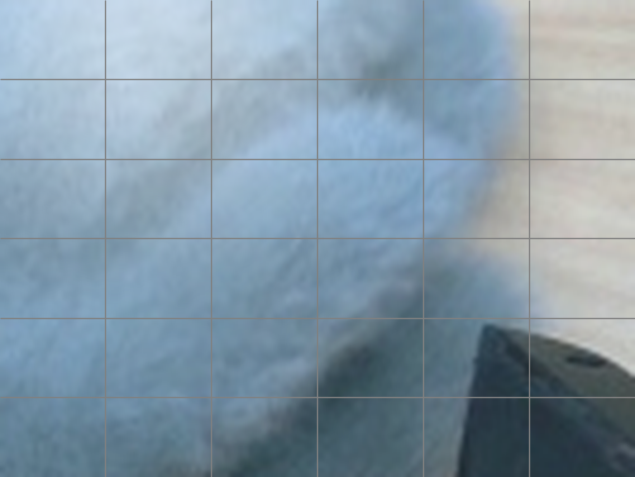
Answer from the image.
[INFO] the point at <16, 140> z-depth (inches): 6.1
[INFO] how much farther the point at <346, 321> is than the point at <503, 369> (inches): 1.4
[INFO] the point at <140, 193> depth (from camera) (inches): 6.0
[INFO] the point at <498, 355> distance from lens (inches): 4.0
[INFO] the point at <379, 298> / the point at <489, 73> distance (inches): 3.4
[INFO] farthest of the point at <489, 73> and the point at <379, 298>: point at <489, 73>
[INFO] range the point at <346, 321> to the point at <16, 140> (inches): 2.3
